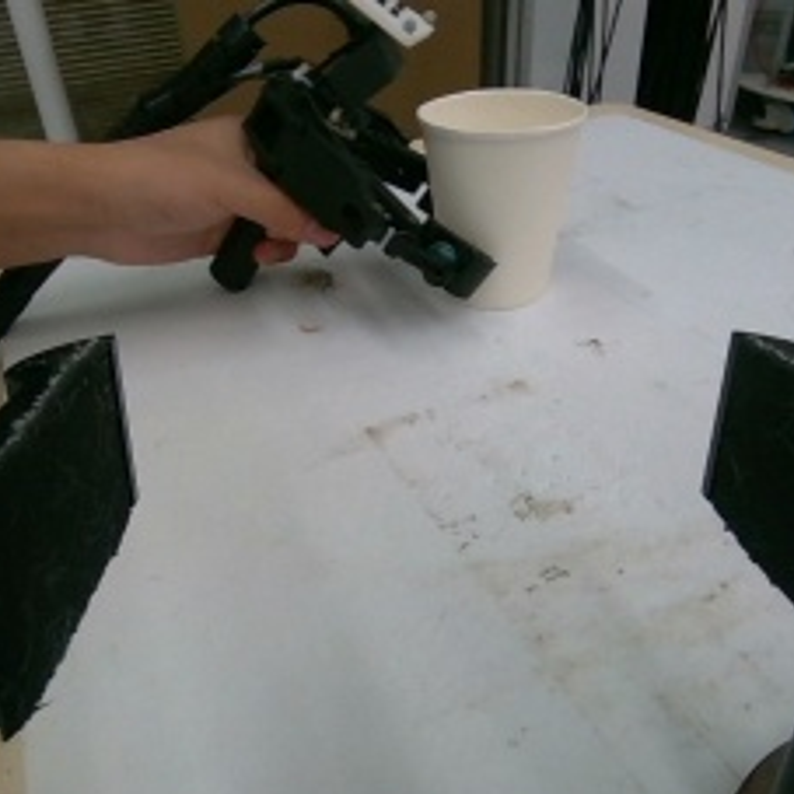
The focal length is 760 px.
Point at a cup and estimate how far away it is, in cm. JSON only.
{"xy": [477, 162], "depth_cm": 34.1}
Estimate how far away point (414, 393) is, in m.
0.33
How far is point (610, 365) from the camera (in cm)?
33.5
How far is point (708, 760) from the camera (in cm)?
18.9
